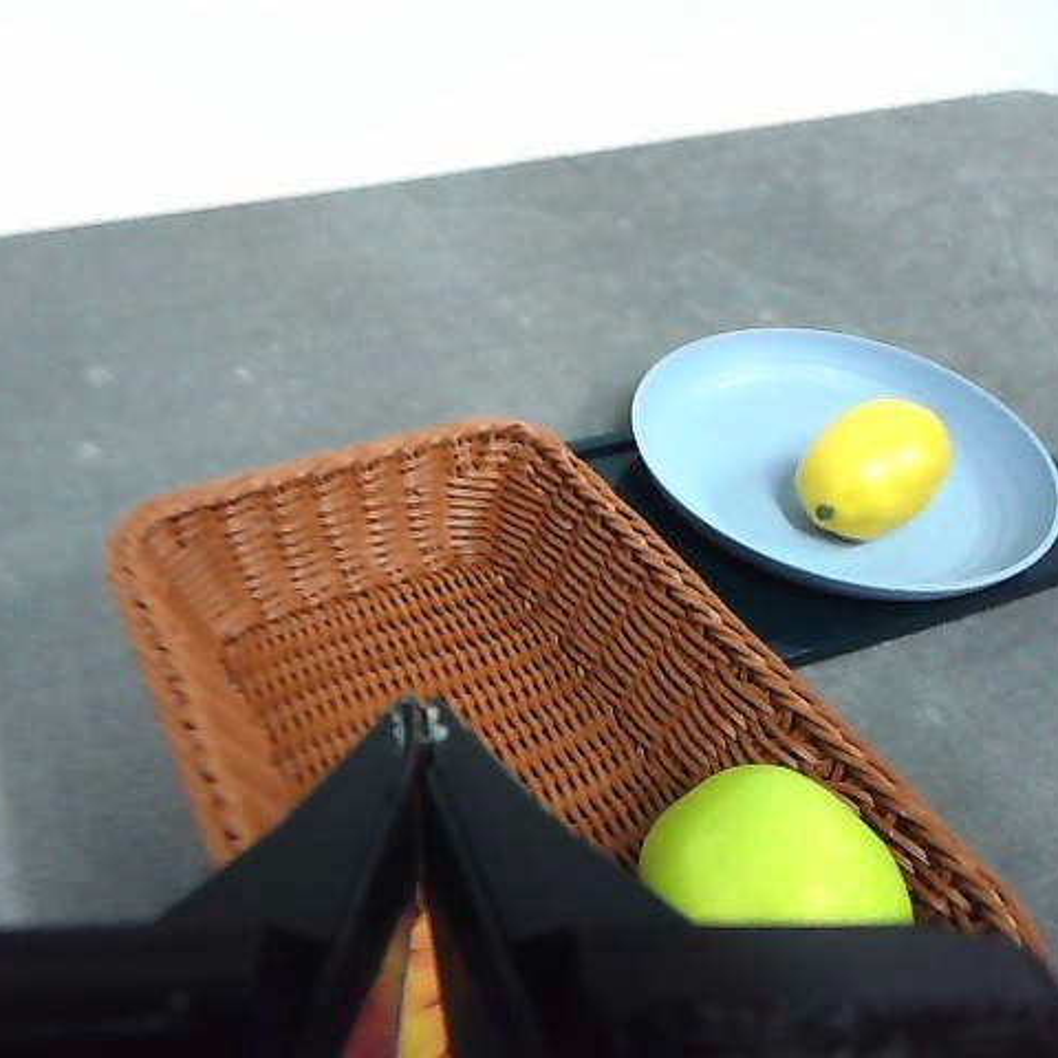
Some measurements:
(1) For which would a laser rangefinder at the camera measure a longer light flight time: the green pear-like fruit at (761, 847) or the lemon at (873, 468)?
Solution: The lemon.
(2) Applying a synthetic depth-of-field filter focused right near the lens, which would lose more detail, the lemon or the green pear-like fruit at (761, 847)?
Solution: The lemon.
